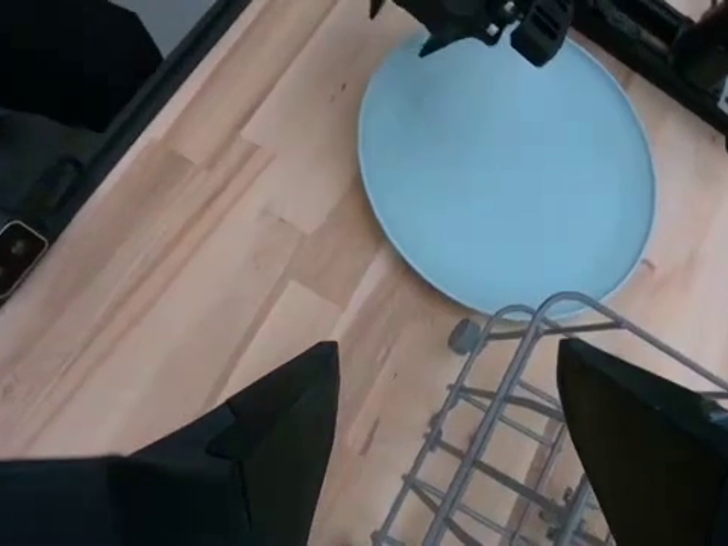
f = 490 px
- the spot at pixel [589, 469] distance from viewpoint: 3 in.
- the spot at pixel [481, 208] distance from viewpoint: 15 in.
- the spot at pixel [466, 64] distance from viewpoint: 16 in.
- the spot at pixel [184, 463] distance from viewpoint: 2 in.
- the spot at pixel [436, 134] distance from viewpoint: 15 in.
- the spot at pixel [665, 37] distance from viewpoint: 18 in.
